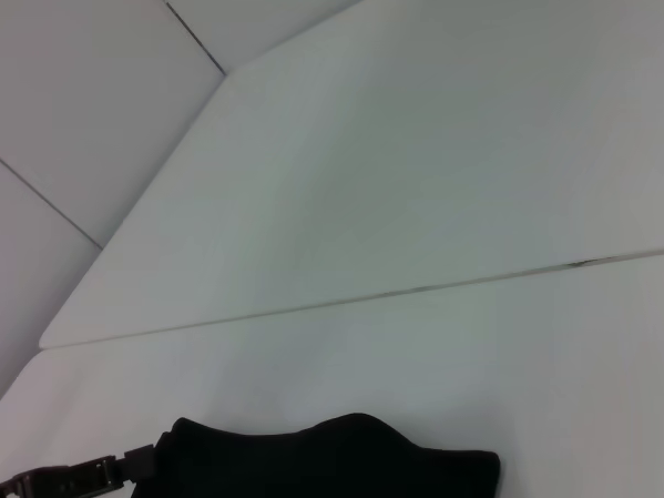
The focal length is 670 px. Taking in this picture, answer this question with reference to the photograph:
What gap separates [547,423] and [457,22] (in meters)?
0.531

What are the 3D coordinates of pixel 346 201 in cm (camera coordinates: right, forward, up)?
(1.3, 61.7, 4.4)

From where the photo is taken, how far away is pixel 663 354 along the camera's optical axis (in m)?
0.322

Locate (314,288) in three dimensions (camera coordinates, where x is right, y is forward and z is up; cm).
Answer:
(-1.5, 54.8, -3.3)

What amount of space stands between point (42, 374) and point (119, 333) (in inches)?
4.99

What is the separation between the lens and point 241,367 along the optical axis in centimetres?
53.2

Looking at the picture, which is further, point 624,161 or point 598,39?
point 598,39

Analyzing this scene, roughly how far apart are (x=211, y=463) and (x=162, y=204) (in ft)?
1.738

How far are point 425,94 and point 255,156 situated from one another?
10.09 inches

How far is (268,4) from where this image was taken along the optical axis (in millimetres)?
1034

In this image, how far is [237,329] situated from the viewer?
576 mm

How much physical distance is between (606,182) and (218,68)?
2.848ft

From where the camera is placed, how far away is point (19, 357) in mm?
874

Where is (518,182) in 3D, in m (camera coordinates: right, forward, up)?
(0.134, 0.483, 0.048)

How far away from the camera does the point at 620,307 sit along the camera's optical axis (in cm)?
35.5

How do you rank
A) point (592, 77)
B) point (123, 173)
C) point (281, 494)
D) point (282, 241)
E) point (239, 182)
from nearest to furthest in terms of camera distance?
point (281, 494)
point (592, 77)
point (282, 241)
point (239, 182)
point (123, 173)

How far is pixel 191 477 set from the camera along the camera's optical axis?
467mm

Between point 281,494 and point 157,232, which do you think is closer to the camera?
point 281,494

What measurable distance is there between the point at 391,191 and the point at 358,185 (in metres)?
0.051

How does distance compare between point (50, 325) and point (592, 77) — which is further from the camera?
point (50, 325)

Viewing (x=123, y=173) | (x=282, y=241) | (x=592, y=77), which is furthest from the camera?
(x=123, y=173)

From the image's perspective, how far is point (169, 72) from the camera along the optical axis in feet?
3.588

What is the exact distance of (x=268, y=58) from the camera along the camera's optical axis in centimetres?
108.9
